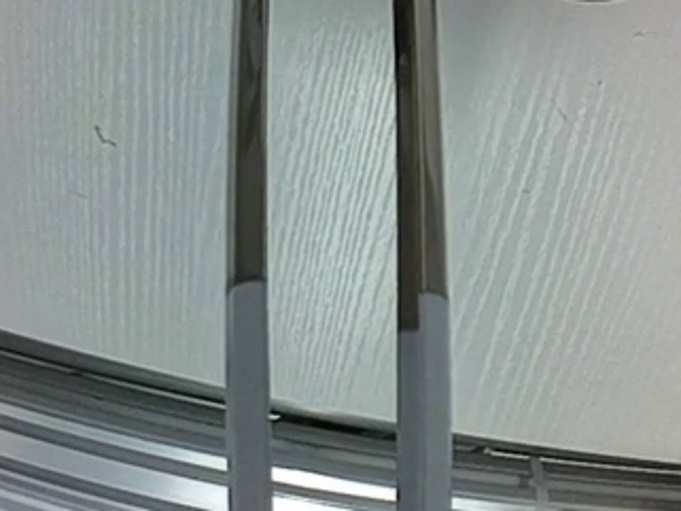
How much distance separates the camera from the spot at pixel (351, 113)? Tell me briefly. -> 24 cm from the camera.
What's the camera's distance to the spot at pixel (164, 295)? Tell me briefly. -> Roughly 28 cm from the viewpoint.
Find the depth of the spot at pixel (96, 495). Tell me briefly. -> Around 33 cm.
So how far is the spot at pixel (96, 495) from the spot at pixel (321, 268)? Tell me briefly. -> Best guess: 17 cm.
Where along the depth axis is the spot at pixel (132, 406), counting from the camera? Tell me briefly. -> The depth is 30 cm.
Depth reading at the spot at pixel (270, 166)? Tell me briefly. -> Roughly 25 cm.
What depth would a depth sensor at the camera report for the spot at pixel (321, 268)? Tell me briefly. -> 27 cm from the camera.
